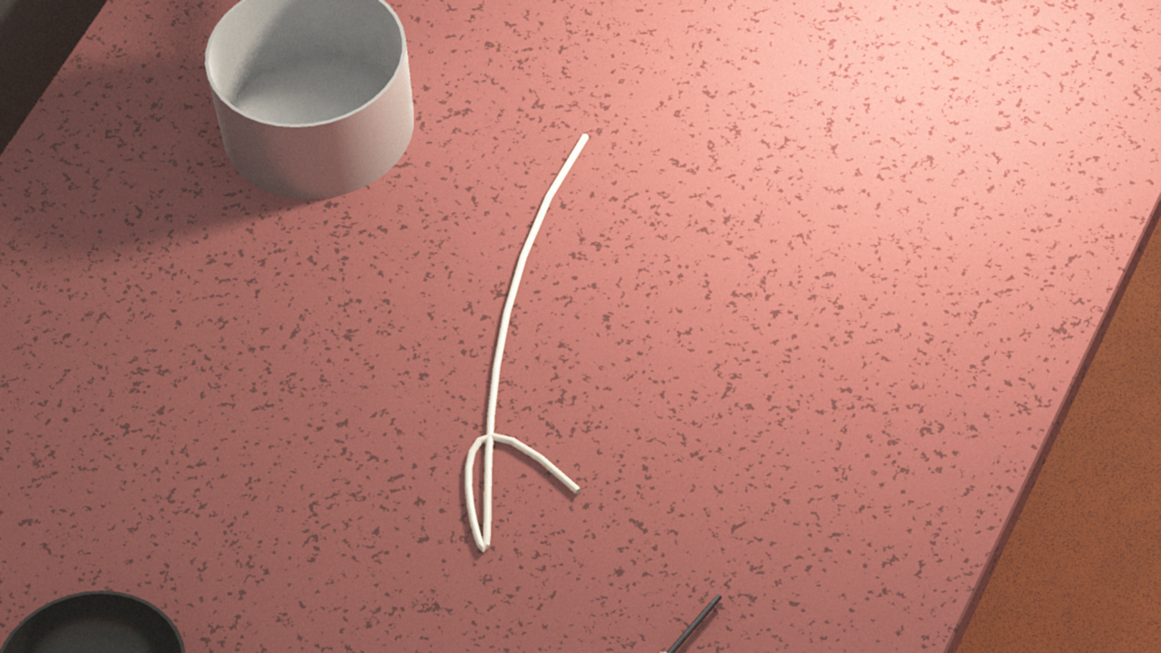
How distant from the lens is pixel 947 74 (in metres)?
3.660

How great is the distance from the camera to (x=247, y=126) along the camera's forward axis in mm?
3566

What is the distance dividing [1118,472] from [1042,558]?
5.26 inches

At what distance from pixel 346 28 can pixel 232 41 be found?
0.102 meters

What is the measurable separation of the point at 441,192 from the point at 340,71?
0.549 feet

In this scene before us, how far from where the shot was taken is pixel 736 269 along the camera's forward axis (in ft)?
11.612

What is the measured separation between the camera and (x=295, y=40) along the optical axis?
370.1 cm

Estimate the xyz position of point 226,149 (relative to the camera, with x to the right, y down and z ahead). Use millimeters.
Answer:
(-302, -151, 3648)

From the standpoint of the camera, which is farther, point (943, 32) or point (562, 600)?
point (943, 32)

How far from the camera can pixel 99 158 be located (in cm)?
366.6

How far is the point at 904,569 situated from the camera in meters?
3.337

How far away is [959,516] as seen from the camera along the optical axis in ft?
11.040

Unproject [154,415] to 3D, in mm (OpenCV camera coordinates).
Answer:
(-347, 73, 3484)

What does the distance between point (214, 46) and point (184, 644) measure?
562 mm

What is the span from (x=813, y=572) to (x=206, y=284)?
59.0cm

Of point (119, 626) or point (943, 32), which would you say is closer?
point (119, 626)

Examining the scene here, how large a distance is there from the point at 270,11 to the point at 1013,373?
72.0 cm

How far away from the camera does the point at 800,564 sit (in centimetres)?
334.6

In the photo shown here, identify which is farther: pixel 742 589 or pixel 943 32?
pixel 943 32

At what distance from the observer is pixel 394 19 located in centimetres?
362.0

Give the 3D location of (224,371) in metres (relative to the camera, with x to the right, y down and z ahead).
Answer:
(-0.292, 0.037, 3.508)
